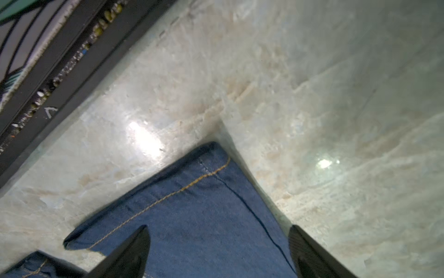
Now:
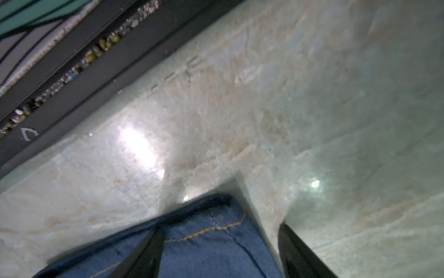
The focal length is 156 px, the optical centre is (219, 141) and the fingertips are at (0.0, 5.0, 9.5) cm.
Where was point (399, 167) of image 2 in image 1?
[393, 91]
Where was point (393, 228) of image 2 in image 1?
[392, 157]
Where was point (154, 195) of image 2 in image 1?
[170, 144]
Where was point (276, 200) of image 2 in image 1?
[279, 138]
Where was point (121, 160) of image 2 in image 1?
[139, 111]
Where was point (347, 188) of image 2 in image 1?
[345, 119]
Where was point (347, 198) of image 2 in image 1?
[346, 129]
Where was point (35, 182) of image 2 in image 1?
[67, 142]
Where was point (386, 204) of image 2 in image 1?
[383, 132]
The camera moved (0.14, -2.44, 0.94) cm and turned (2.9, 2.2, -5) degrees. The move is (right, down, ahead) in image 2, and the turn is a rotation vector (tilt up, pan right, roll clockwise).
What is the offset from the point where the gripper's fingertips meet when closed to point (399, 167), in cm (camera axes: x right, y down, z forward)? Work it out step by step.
Match in image 1: (393, 91)
Lens distortion: small, but non-square pixels can throw off triangulation
Depth ≈ 7.5 cm
Right of the camera = (x - centre x) * depth / focal length = (399 - 219) * 7.5 / 156 = 8.7 cm
Down from the camera = (y - centre y) * depth / focal length = (167 - 141) * 7.5 / 156 = 1.2 cm
From the fingertips = (right, down, depth) - fingertips = (8.7, 1.2, 7.5) - (0.0, 5.0, 9.5) = (8.7, -3.8, -2.0) cm
If I closed now, would that point be between the fingertips? no
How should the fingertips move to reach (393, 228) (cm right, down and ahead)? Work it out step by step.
Match in image 1: (392, 157)
Lens distortion: small, but non-square pixels can throw off triangulation
Depth ≈ 9.0 cm
Right of the camera ≈ 10.1 cm
Down from the camera ≈ 4.7 cm
From the fingertips = (right, down, depth) - fingertips = (10.1, 4.7, 9.0) - (0.0, 5.0, 9.5) = (10.1, -0.3, -0.5) cm
If I closed now, would that point be between the fingertips? no
